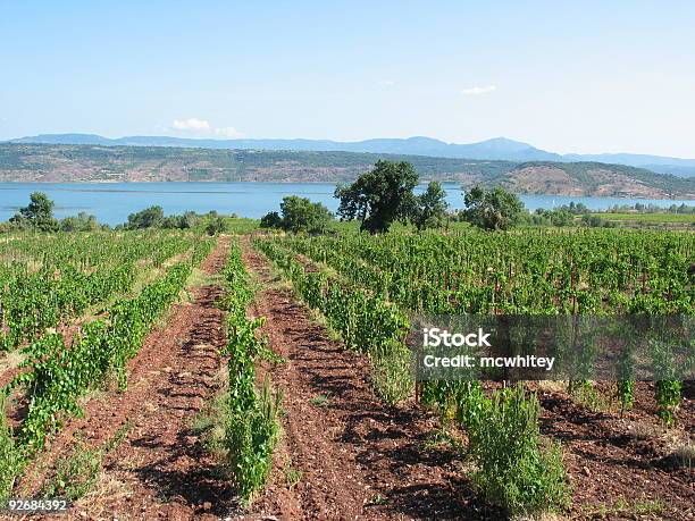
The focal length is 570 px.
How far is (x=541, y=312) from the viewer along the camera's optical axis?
14273 millimetres

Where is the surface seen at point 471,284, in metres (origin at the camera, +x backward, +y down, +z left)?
(-24.16, 1.00, -5.23)

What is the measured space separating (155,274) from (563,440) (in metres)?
25.9

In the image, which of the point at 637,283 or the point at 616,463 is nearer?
the point at 616,463

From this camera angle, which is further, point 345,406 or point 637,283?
point 637,283

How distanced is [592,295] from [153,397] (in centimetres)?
1214

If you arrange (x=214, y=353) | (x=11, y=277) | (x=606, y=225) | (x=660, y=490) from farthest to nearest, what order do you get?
(x=606, y=225) > (x=11, y=277) > (x=214, y=353) > (x=660, y=490)

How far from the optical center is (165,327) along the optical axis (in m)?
17.2

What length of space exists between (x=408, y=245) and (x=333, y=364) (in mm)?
25115

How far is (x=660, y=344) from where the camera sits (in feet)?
35.1

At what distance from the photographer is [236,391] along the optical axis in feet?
28.9

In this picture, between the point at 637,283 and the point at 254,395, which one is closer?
the point at 254,395

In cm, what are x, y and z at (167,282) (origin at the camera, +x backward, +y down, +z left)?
(-2023, 76, 634)

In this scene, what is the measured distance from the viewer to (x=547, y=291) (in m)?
19.1

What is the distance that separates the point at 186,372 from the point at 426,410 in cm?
552

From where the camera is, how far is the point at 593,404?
1028cm

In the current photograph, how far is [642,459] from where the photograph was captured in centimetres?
840

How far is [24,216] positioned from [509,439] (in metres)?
84.5

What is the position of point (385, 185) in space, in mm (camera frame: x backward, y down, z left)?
(-59656, -7778, -3948)

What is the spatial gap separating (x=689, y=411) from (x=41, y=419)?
10.8 meters

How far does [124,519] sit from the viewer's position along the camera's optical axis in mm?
6973

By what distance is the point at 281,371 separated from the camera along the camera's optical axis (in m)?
12.8

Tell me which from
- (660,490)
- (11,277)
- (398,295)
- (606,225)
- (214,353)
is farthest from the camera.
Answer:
(606,225)
